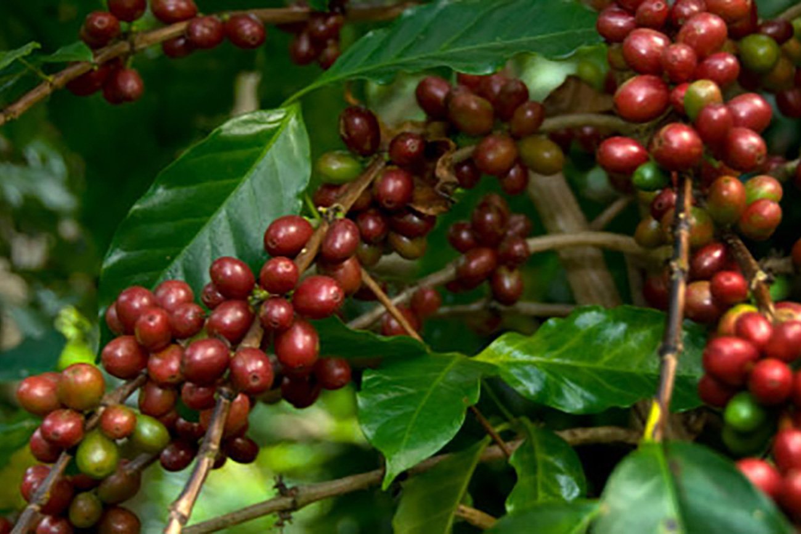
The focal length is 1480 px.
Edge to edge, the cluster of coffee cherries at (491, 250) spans 3.8 centimeters.
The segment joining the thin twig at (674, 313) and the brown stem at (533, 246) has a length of 17.6 centimeters.
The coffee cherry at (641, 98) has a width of 1.3 centimeters.
